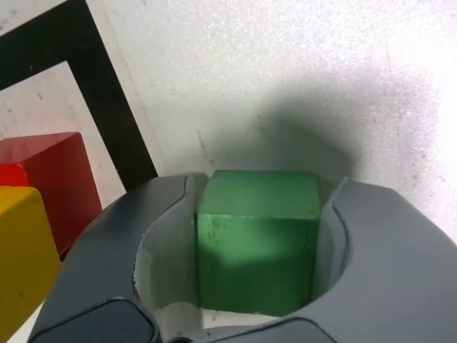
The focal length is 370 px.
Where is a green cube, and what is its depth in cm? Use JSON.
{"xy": [257, 217], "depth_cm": 11.1}
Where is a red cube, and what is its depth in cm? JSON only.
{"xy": [48, 162], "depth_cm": 14.2}
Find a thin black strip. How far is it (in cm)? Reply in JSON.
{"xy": [61, 34], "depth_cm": 14.4}
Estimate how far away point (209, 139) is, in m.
0.148
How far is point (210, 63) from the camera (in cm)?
13.5
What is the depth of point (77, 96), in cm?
15.4
